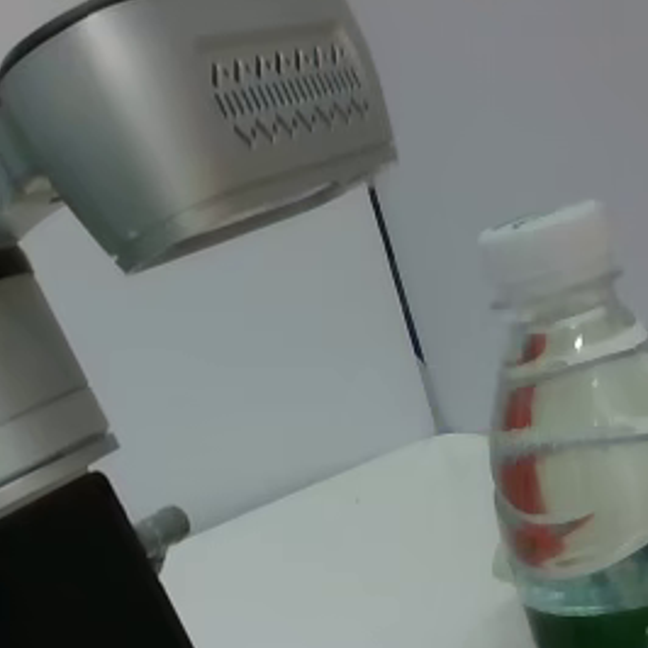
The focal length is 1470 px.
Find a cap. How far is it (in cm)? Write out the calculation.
Position in the image: (539, 257)
Endpoints: (487, 271), (607, 236)
Size in pixels = √((607 - 487)² + (271 - 236)²) = 125 px
Real size ≈ 3.0 cm
Depth = focal length × real size / size in pixels = 1470 × 3.0 / 125 = 35.3 cm
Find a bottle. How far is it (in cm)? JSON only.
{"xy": [619, 515], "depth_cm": 36.2}
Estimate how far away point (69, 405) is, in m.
0.294
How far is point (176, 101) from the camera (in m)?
0.261
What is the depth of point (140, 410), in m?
0.890
